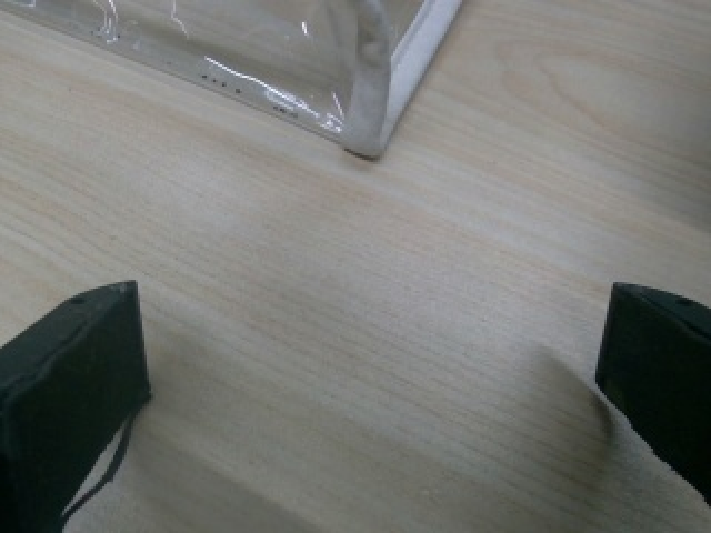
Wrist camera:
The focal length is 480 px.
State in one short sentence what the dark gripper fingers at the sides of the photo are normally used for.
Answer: They are used for grasping and holding objects.
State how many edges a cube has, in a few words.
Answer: Twelve edges
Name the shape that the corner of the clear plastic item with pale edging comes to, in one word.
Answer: Point
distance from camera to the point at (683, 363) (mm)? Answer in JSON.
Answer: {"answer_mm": 73}
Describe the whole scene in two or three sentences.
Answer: A pale surface with a wood-grain pattern fills most of the view. Part of a clear plastic item with light grey fabric edging lies at the top, and two dark gripper fingers reach in from the left and right. The space between the fingers is empty.
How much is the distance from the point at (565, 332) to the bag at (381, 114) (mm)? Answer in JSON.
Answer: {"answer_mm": 73}
